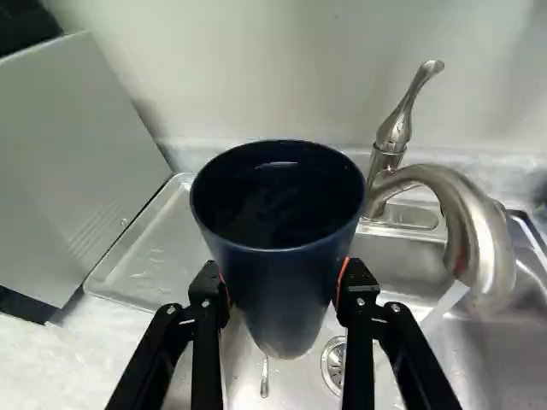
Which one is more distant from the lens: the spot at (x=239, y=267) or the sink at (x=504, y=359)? the sink at (x=504, y=359)
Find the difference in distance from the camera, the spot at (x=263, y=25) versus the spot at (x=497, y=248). about 161 mm
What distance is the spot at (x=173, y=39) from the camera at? about 358 mm
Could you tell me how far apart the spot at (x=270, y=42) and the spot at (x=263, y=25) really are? about 24 mm
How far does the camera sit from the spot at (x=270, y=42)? about 332 mm
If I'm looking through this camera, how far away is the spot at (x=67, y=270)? about 322 mm
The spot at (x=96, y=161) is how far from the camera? about 344 mm
